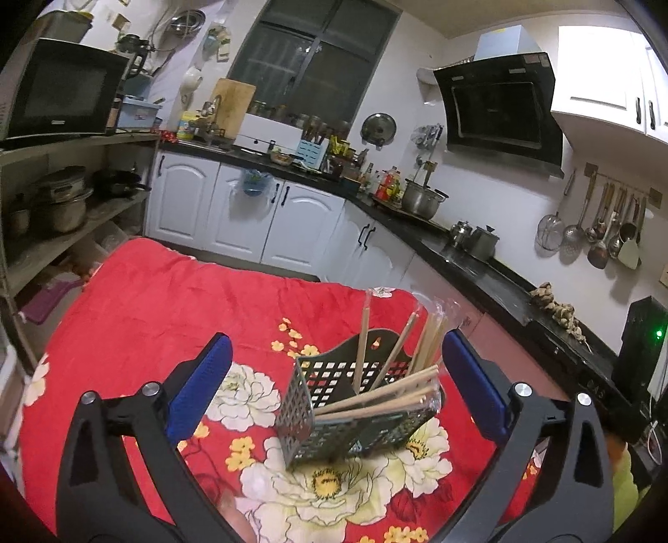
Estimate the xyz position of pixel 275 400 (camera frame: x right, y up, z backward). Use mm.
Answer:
(-77, -178, -302)

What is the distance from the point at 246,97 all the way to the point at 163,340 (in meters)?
1.956

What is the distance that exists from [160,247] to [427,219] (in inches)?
50.95

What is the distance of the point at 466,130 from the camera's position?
127.1 centimetres

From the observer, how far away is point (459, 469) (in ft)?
0.861

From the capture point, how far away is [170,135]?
3.801ft

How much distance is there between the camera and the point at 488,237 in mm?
1073

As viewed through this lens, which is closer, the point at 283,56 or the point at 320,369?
the point at 320,369

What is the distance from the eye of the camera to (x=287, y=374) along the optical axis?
1.145ft

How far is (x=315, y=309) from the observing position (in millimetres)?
534

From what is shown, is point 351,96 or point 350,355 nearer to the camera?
point 350,355

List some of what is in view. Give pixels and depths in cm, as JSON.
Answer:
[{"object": "red floral cloth", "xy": [145, 301], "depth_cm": 34.3}, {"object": "black perforated utensil basket", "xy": [331, 426], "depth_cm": 20.2}]

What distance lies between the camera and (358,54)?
170.7 centimetres

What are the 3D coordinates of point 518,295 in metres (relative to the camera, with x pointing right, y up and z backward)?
(0.670, -0.108, -0.752)

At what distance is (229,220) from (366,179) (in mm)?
1124

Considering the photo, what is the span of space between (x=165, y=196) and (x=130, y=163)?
340 millimetres

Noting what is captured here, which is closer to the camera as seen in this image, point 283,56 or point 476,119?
point 476,119

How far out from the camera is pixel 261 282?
551 mm
